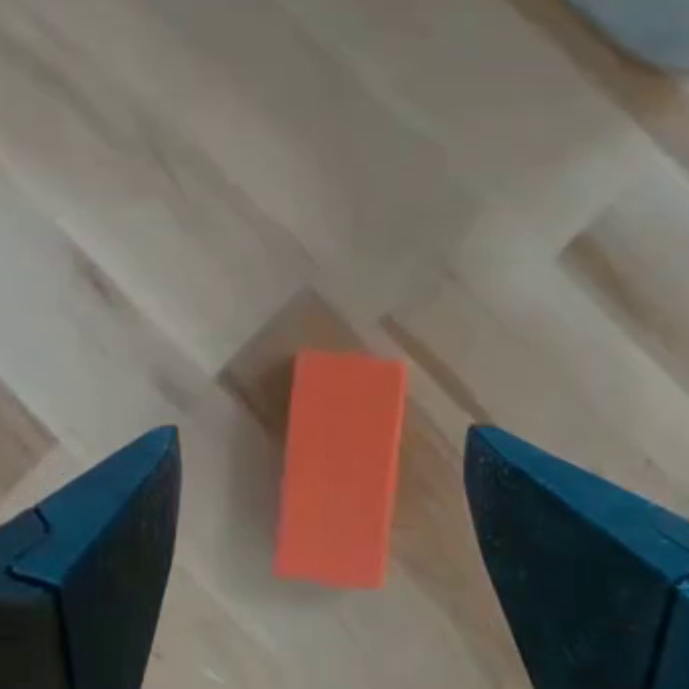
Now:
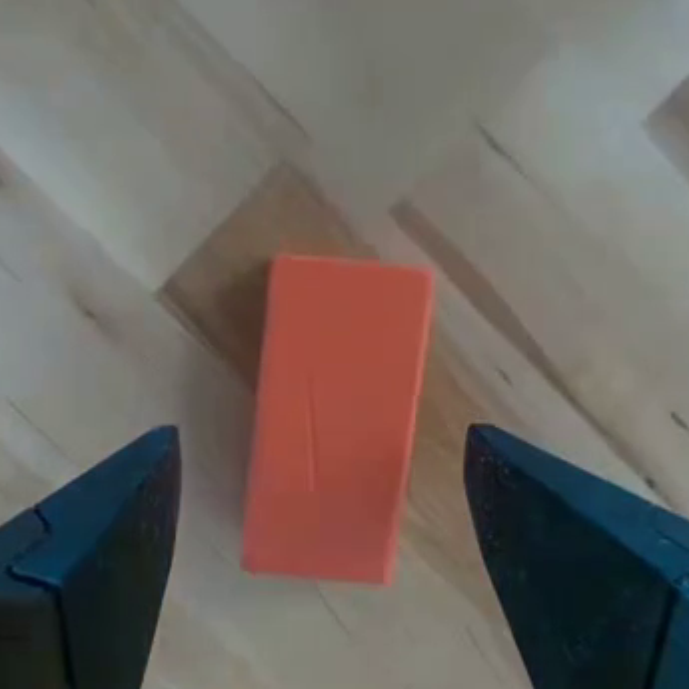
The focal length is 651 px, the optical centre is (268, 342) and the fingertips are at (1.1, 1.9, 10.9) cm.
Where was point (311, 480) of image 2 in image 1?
[323, 509]
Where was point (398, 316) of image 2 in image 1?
[381, 392]
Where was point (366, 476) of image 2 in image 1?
[361, 505]
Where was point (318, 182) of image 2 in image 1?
[329, 301]
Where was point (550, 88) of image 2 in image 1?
[487, 236]
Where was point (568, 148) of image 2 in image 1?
[502, 277]
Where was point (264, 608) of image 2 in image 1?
[288, 613]
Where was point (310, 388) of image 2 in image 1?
[322, 442]
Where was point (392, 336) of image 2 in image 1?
[377, 406]
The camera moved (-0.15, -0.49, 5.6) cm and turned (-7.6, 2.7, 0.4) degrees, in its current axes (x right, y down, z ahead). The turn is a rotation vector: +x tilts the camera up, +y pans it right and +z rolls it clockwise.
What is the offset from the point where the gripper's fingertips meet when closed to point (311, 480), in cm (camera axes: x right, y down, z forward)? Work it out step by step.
Same point in image 1: (323, 509)
Lens distortion: small
With the camera's turn undone = (323, 509) rotated by (7.6, -2.7, -0.4) degrees = (292, 419)
Parallax in y = 419 − 480 = -61 px
Pixels from centre = 419 − 342 = 77 px
Depth = (focal length × move down − pixels from centre × move ahead) / parallax = (651 × (-0.49) − 77 × 5.6) / (-61) = (-318.99 − 431.2) / (-61) = -750.19 / (-61) = 12.3 cm
Right of the camera = (x − centre x) × depth / focal length = (311 − 268) × 12.3 / 651 = 0.8 cm
Down from the camera = (y − centre y) × depth / focal length = (480 − 342) × 12.3 / 651 = 2.6 cm
From the fingertips = (right, down, depth) − fingertips = (0.8, 2.6, 12.3) − (1.1, 1.9, 10.9) = (-0.3, 0.7, 1.4) cm
Between the fingers? maybe
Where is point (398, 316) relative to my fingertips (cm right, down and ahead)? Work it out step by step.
Same point in image 1: (381, 392)
Lens distortion: small
With the camera's turn undone = (381, 392) rotated by (7.6, -2.7, -0.4) degrees = (350, 305)
Parallax in x = 350 − 398 = -48 px
Pixels from centre = 350 − 268 = 82 px
Depth = (focal length × move right − pixels from centre × move ahead) / parallax = (651 × (-0.15) − 82 × 5.6) / (-48) = (-97.65 − 459.2) / (-48) = -556.85 / (-48) = 11.6 cm
Right of the camera = (x − centre x) × depth / focal length = (398 − 268) × 11.6 / 651 = 2.3 cm
Down from the camera = (y − centre y) × depth / focal length = (316 − 342) × 11.6 / 651 = -0.5 cm
From the fingertips = (right, down, depth) − fingertips = (2.3, -0.5, 11.6) − (1.1, 1.9, 10.9) = (1.2, -2.4, 0.7) cm
Between the fingers? no
